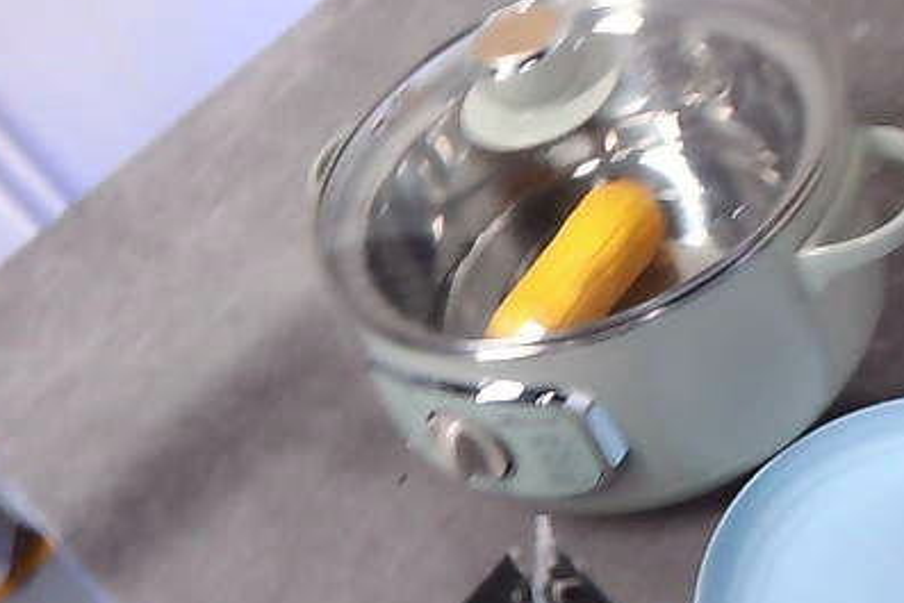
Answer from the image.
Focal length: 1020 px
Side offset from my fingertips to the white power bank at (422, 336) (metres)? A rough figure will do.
no white power bank visible
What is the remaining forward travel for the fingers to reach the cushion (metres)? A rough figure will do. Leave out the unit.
not in frame
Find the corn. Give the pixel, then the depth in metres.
(577, 260), 0.47 meters
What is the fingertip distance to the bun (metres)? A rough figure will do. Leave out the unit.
can't see any bun
